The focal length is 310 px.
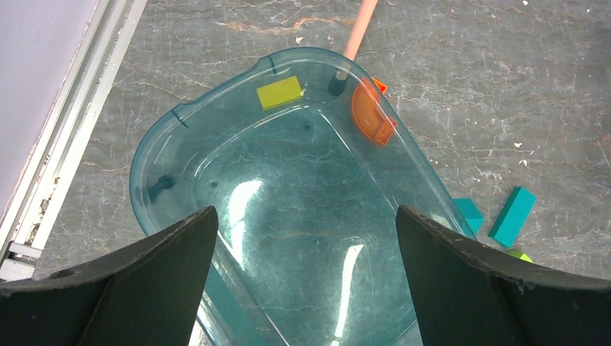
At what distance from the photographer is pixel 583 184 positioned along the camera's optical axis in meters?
0.414

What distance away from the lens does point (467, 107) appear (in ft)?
1.325

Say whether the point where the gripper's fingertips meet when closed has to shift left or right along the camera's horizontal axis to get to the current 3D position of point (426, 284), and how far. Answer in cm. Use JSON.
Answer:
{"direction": "right", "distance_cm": 4.3}

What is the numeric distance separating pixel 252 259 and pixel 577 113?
1.553 ft

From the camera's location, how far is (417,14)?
40.8cm

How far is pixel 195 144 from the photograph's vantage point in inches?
13.73

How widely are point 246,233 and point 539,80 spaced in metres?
0.437

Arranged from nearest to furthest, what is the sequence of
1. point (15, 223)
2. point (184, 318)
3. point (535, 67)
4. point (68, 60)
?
point (184, 318)
point (15, 223)
point (68, 60)
point (535, 67)

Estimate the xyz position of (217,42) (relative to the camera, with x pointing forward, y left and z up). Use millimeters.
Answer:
(372, 111, 158)

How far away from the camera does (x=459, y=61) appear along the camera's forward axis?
409 mm

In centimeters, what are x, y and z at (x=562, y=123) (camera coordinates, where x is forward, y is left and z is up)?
(41.9, -34.1, 6.9)

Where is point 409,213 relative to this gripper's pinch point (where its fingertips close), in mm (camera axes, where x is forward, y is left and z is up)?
(-19, -43, 2)

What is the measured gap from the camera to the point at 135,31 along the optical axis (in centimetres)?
36.1

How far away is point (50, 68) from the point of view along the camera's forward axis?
363 millimetres

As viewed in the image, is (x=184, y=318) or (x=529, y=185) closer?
(x=184, y=318)

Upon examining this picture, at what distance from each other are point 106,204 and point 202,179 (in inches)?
4.19

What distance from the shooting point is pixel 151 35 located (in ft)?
1.191

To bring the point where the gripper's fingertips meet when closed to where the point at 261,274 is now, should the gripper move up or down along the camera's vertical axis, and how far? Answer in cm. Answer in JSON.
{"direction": "down", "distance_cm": 9.5}

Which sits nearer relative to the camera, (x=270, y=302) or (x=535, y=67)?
(x=270, y=302)

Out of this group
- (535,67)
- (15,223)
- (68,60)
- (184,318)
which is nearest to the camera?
(184,318)

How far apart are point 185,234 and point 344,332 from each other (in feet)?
1.006

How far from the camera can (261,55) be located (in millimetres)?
377

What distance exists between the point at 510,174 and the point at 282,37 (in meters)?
0.340

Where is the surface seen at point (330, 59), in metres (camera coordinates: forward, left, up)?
(0.302, -0.019, 0.112)

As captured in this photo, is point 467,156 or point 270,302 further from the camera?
point 467,156

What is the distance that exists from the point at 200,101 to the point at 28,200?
0.249 meters

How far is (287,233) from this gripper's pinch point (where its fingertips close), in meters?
0.218
